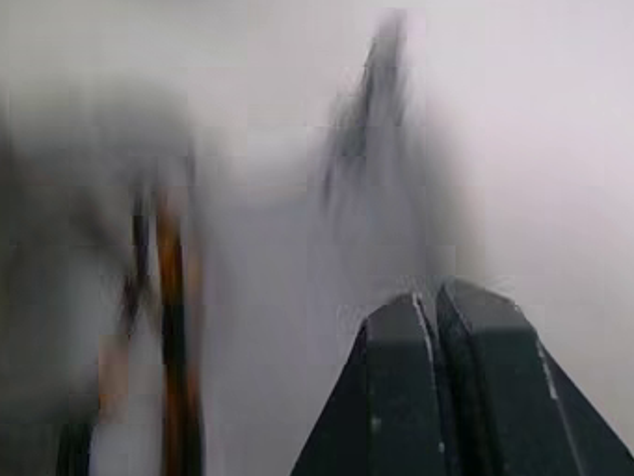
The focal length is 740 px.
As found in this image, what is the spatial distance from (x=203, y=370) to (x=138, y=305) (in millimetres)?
21

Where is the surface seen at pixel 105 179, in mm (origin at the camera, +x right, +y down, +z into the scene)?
(-50, -14, 178)

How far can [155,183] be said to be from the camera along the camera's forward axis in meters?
0.179

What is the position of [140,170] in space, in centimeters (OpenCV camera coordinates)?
(-4.2, -1.6, 17.9)

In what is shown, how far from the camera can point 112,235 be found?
0.170 meters

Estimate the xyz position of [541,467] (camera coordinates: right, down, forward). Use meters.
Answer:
(0.019, 0.019, 0.060)

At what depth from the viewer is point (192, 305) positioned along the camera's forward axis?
16.3cm

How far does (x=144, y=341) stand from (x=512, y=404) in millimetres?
107

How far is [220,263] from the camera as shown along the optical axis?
0.170 m

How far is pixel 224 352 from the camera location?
6.22 inches

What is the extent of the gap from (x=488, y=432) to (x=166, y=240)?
0.393ft

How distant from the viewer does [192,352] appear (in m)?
0.157

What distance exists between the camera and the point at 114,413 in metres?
0.149

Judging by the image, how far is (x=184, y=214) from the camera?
0.176m

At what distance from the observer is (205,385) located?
15.4 centimetres

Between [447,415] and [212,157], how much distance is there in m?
0.120
